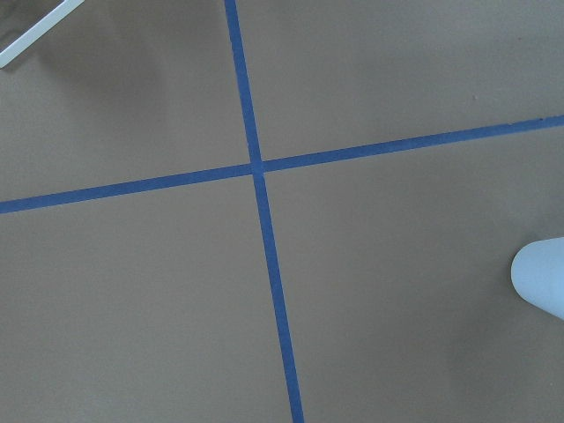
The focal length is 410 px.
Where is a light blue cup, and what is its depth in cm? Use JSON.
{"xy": [543, 282], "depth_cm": 31.7}
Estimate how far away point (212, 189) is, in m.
0.36
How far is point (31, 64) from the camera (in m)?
0.35
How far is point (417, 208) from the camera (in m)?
0.37
